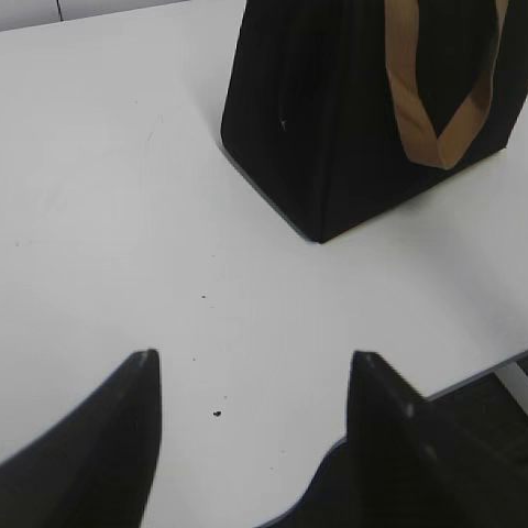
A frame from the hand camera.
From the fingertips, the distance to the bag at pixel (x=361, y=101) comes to 0.27 meters.
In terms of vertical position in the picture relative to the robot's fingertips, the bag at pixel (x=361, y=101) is further up.
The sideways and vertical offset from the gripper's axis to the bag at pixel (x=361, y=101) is 0.07 meters to the right and 0.04 meters up.
